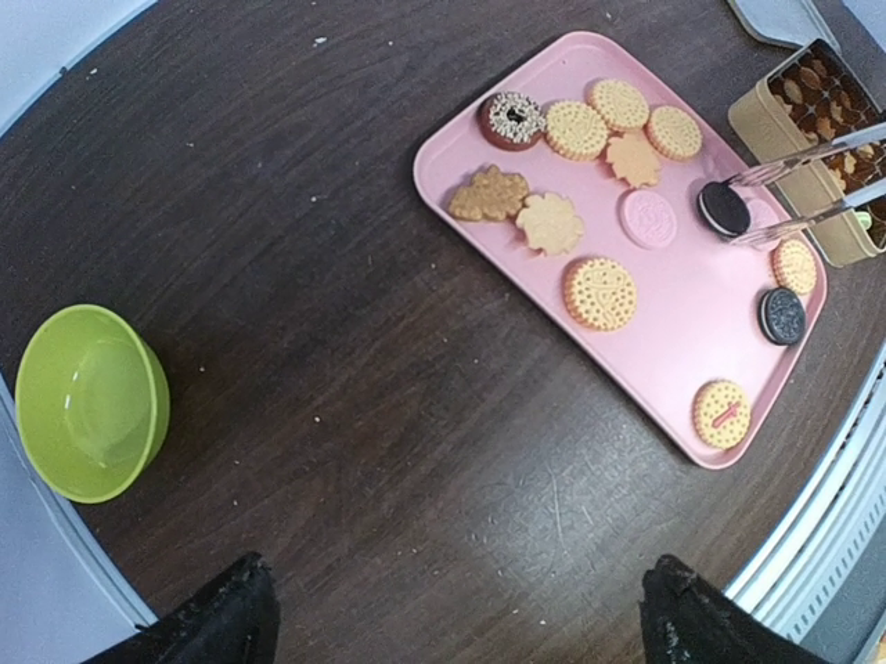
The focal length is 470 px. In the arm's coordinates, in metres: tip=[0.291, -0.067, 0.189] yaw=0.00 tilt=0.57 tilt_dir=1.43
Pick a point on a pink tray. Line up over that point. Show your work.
Pink tray: at (694, 332)
Where the gripper would land: (432, 476)
Offset right in the picture ≈ 0.183 m
Offset up in the picture ≈ 0.091 m
Picture right, in the arm's axes = (cos(yaw), sin(yaw)) = (cos(0.00), sin(0.00)) = (1.000, 0.000)
Picture up, in the arm's axes = (-sin(yaw), cos(yaw)) = (0.000, 1.000)
Move = offset right × picture right + offset up × picture up = 0.183 × (1.000, 0.000) + 0.091 × (0.000, 1.000) = (0.183, 0.091) m
Target = tip + move = (0.291, -0.067) + (0.183, 0.091) = (0.474, 0.024) m
Distance to move = √(0.183² + 0.091²) = 0.204 m
Lined up to begin with (within 0.02 m)? 0.204 ≥ 0.02, so no
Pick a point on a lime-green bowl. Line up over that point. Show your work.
Lime-green bowl: at (90, 386)
Where the gripper would land: (432, 476)
Offset right in the picture ≈ -0.227 m
Offset up in the picture ≈ 0.045 m
Picture right, in the arm's axes = (cos(yaw), sin(yaw)) = (cos(0.00), sin(0.00)) = (1.000, 0.000)
Picture up, in the arm's axes = (-sin(yaw), cos(yaw)) = (0.000, 1.000)
Move = offset right × picture right + offset up × picture up = -0.227 × (1.000, 0.000) + 0.045 × (0.000, 1.000) = (-0.227, 0.045) m
Target = tip + move = (0.291, -0.067) + (-0.227, 0.045) = (0.064, -0.022) m
Distance to move = √((-0.227)² + 0.045²) = 0.231 m
Lined up to begin with (within 0.02 m)? 0.231 ≥ 0.02, so no
